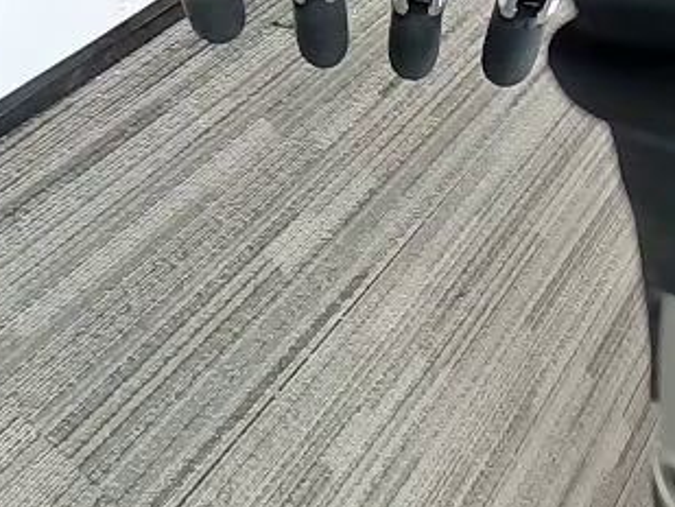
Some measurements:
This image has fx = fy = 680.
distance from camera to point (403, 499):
0.736m
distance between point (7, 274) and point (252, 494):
0.298m
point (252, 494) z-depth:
0.662m
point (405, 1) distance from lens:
0.166m
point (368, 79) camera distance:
0.783m
